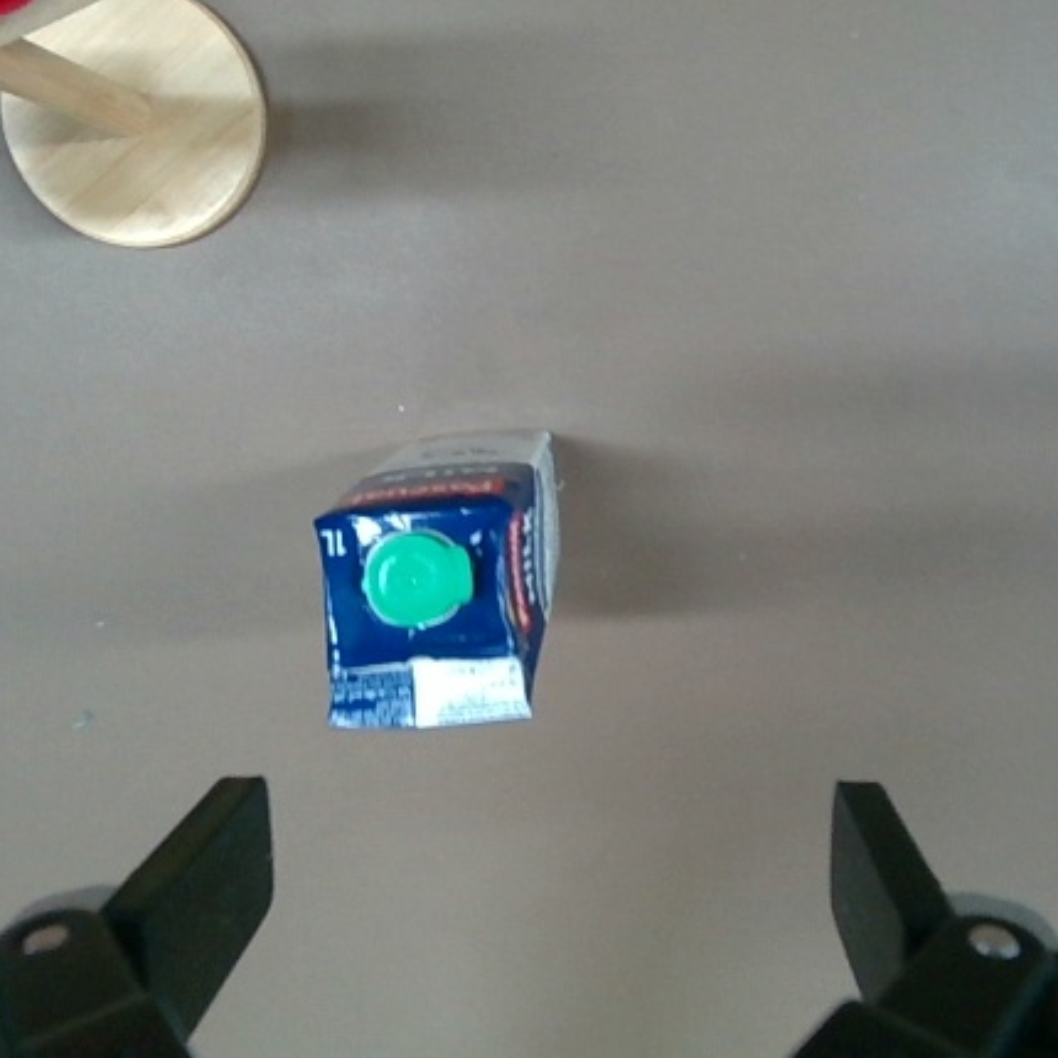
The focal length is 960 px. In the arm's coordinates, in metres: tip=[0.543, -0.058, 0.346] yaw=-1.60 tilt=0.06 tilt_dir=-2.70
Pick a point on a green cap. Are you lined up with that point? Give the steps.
Green cap: at (419, 572)
Going straight down, the gripper lands at: (573, 500)
Gap right in the picture ≈ -0.048 m
Gap up in the picture ≈ 0.012 m (measured parallel to the ground, though from here the point appears below the landing spot)
Picture right, in the arm's axes = (cos(yaw), sin(yaw)) = (cos(-1.60), sin(-1.60)) = (-0.029, -1.000)
Picture up, in the arm's axes = (-sin(yaw), cos(yaw)) = (1.000, -0.029)
Move = gap right · picture right + gap up · picture up = -0.048 · (-0.029, -1.000) + 0.012 · (1.000, -0.029) = (0.013, 0.048) m
New position = tip + move = (0.543, -0.058) + (0.013, 0.048) = (0.556, -0.010) m
Length of the move = √(0.013² + 0.048²) = 0.050 m
Lined up (within 0.02 m)? 0.050 ≥ 0.02, so no
